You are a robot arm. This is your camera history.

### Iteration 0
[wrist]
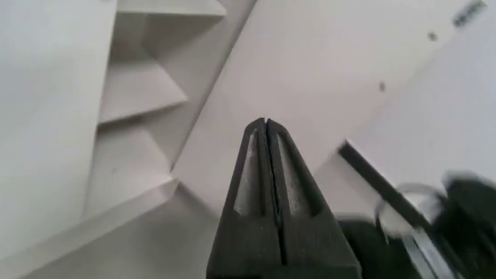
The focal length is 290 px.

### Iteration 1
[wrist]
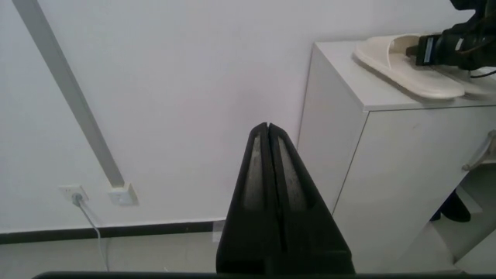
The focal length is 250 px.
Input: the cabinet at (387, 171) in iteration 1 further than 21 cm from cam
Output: Yes.
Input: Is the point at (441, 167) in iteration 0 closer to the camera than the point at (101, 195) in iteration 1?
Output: No.
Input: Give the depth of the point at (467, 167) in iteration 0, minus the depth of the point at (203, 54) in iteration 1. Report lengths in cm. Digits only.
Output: 54.5
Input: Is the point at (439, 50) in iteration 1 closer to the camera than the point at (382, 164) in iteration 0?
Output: Yes.
